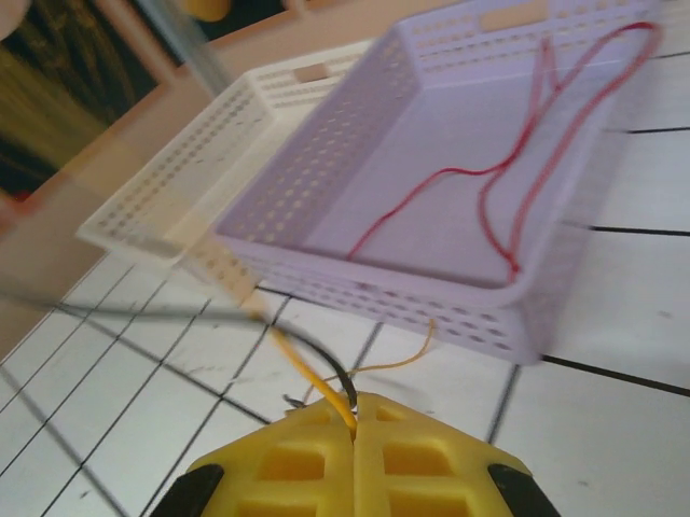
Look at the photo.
The spot at pixel (369,281) is it farther from camera than the spot at pixel (333,37)? (yes/no)
No
Which is closest to the camera between the spot at pixel (80,445) and the spot at pixel (246,461)?
The spot at pixel (246,461)
How far back from the lens is the spot at pixel (328,201)?
16.7 inches
Depth-wise, the spot at pixel (423,402) or the spot at pixel (112,408): which comes first?
The spot at pixel (423,402)
The spot at pixel (369,281) is how far from the spot at pixel (423,402)?
3.3 inches
What's the as-the-crow-flies distance from the spot at pixel (328,201) to the spot at pixel (80,445)?
12.3 inches
